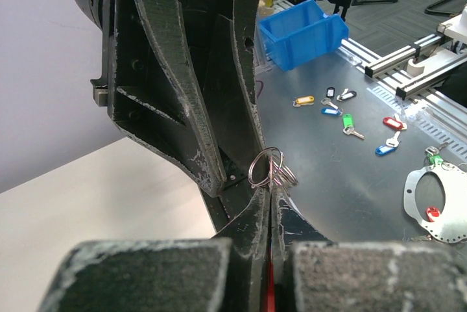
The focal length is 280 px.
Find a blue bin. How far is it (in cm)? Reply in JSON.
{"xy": [303, 34], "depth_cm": 78.6}
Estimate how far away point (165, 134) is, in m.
0.155
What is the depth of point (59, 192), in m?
0.706
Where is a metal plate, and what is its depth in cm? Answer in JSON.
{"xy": [453, 227], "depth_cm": 46.4}
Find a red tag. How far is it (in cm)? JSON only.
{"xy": [390, 121], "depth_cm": 64.4}
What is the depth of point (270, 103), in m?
0.775
